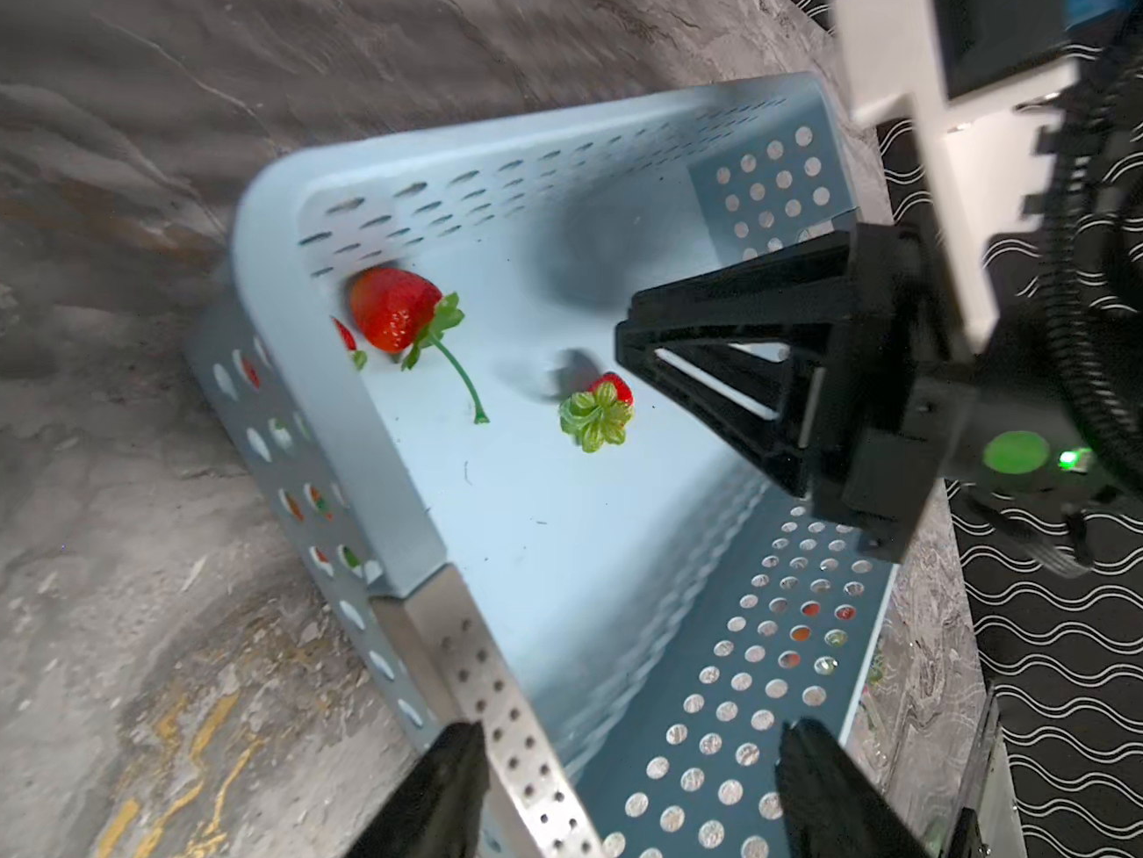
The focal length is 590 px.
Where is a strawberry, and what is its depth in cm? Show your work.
Location: (403, 313)
Edge pixels: (408, 369), (457, 300)
Apparent size = sqrt((457 - 408)^2 + (369 - 300)^2) = 85 px
True size: about 2.6 cm
Distance = focal length * true size / apparent size = 590 * 2.6 / 85 = 18.0 cm
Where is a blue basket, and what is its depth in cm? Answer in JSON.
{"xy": [596, 599], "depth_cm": 24.2}
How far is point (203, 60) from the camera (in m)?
0.157
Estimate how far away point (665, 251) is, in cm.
31.1
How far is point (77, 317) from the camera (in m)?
0.131
